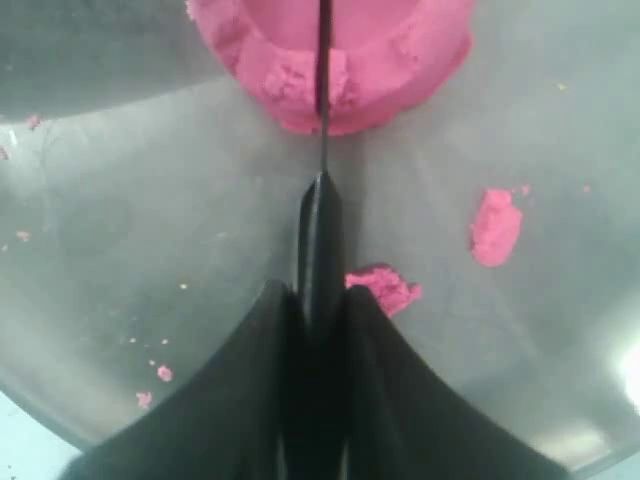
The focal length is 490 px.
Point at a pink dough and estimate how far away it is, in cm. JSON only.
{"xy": [498, 219], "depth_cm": 13.6}
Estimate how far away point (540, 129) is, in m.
0.134
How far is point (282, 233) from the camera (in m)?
0.136
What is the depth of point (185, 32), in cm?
13.3
